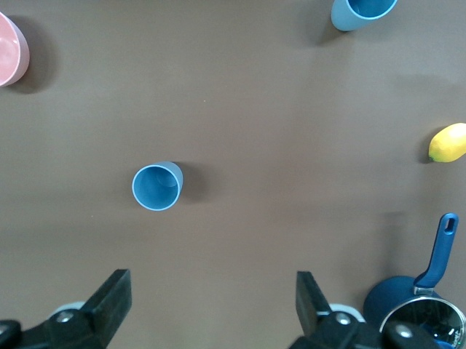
Query: Looking at the gripper, is the cup at x=157, y=183 off to its left or its right?
Result: That's left.
Query: Tell me whether the jaws would still fall short of the cup at x=157, y=183 once pushed 0.2 meters along their axis.
Result: yes
